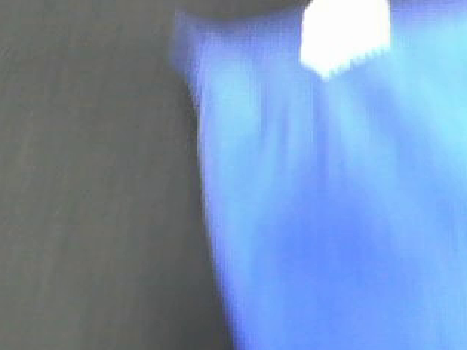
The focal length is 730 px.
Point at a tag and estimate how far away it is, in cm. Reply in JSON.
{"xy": [341, 18], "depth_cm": 27.5}
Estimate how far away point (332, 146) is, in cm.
26.8
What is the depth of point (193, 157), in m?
0.269
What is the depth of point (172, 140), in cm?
27.0
